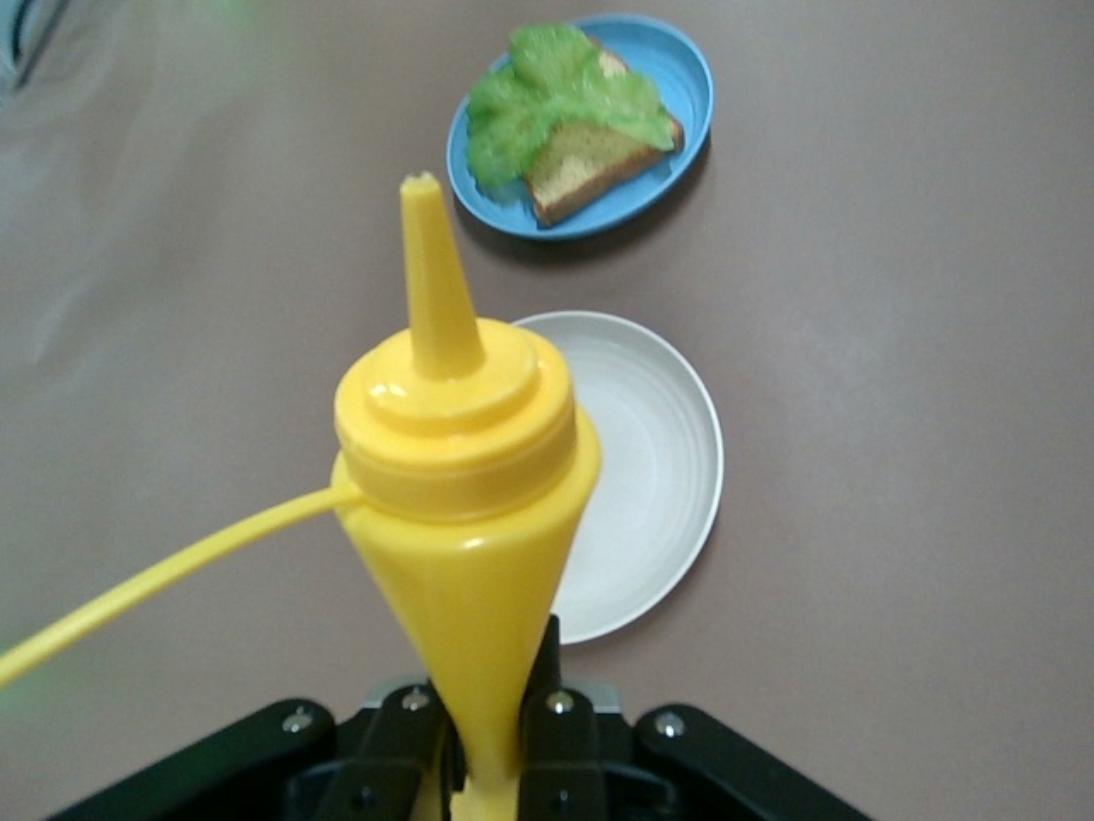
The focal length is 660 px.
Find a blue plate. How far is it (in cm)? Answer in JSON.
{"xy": [655, 50], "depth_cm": 47.8}
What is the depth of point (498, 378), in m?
0.097
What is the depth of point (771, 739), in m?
0.324
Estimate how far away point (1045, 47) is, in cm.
40.6
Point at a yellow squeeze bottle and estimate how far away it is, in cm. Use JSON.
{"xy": [469, 452], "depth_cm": 9.3}
